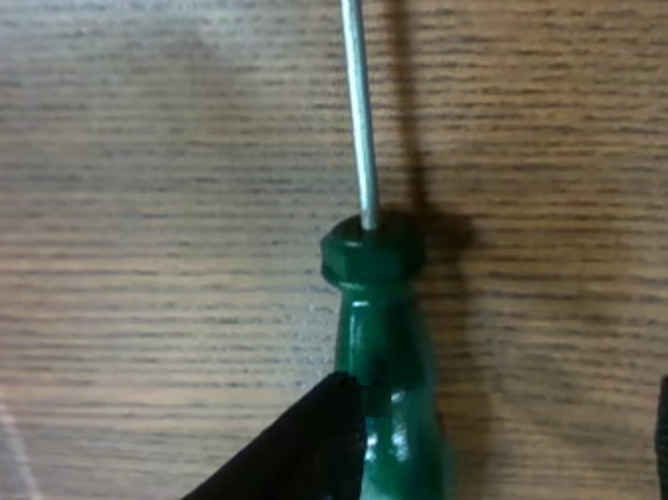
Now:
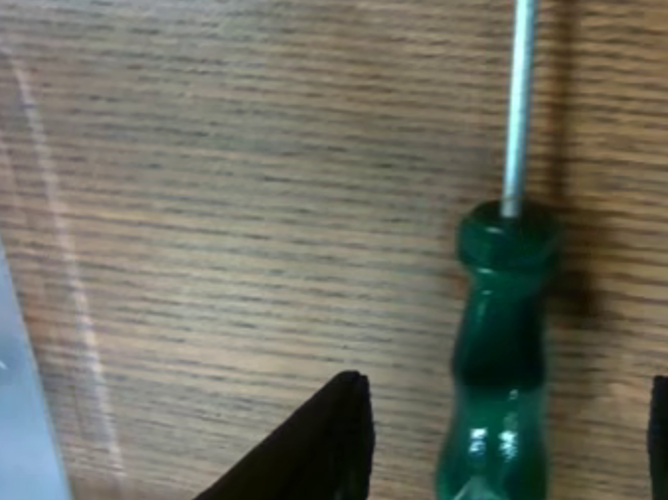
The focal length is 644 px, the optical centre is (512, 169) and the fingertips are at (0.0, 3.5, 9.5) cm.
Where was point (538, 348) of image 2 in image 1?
[418, 352]
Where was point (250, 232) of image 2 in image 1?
[137, 269]
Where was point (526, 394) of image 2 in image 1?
[411, 397]
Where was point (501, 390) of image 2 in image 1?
[386, 396]
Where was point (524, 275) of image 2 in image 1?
[392, 284]
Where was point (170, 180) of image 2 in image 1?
[52, 226]
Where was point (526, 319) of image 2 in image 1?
[401, 325]
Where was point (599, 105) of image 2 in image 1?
[446, 114]
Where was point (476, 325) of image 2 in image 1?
[352, 336]
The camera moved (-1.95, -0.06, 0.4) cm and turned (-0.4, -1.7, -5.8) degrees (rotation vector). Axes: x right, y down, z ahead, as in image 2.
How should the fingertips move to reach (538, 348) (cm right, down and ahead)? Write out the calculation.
In image 1: (418, 352)
Lens distortion: small
With the camera's turn undone = (418, 352) rotated by (0.4, 1.7, 5.8) degrees = (420, 337)
Parallax in x = 420 - 538 = -118 px
Pixels from centre = 420 - 512 = -92 px
Depth = (focal length * move right - pixels from centre * move ahead) / parallax = (644 * (-1.95) - (-92) * 0.4) / (-118) = (-1255.8 - (-36.8)) / (-118) = -1219 / (-118) = 10.3 cm
Right of the camera = (x - centre x) * depth / focal length = (538 - 512) * 10.3 / 644 = 0.4 cm
Down from the camera = (y - centre y) * depth / focal length = (348 - 169) * 10.3 / 644 = 2.9 cm
Offset = (right, down, depth) - fingertips = (0.4, 2.9, 10.3) - (0.0, 3.5, 9.5) = (0.4, -0.6, 0.8) cm
Would closing now pinch that exact spot? maybe
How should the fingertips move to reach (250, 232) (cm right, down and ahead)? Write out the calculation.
In image 1: (137, 269)
Lens distortion: small
With the camera's turn undone = (137, 269) rotated by (0.4, 1.7, 5.8) degrees = (155, 226)
Parallax in x = 155 - 250 = -95 px
Pixels from centre = 155 - 512 = -357 px
Depth = (focal length * move right - pixels from centre * move ahead) / parallax = (644 * (-1.95) - (-357) * 0.4) / (-95) = (-1255.8 - (-142.8)) / (-95) = -1113 / (-95) = 11.7 cm
Right of the camera = (x - centre x) * depth / focal length = (250 - 512) * 11.7 / 644 = -4.8 cm
Down from the camera = (y - centre y) * depth / focal length = (232 - 169) * 11.7 / 644 = 1.1 cm
Offset = (right, down, depth) - fingertips = (-4.8, 1.1, 11.7) - (0.0, 3.5, 9.5) = (-4.8, -2.4, 2.2) cm
Would closing now pinch that exact spot? no
